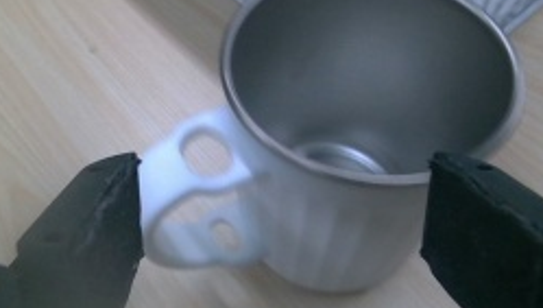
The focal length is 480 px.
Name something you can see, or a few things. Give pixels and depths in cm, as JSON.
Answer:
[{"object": "mug", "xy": [369, 114], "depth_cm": 21.0}]

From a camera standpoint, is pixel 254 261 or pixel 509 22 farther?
pixel 509 22

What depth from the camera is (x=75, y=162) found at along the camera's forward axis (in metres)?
0.237

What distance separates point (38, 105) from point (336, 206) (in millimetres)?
194

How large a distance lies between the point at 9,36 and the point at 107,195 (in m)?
0.260

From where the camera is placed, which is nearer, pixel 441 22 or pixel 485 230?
pixel 485 230

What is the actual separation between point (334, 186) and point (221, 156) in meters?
0.114

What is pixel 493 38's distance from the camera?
162 millimetres

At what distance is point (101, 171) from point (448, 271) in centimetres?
7.0

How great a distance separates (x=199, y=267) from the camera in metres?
0.200

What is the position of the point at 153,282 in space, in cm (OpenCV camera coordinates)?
(-5.2, 5.6, 20.4)

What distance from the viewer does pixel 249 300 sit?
0.659 feet

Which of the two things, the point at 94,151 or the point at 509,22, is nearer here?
the point at 94,151

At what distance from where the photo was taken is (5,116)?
25.3 centimetres

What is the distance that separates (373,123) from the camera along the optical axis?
0.696ft

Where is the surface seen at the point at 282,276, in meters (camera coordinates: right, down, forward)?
(0.004, 0.053, 0.206)

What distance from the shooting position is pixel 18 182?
0.754 feet

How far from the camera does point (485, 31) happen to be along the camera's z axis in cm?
16.5
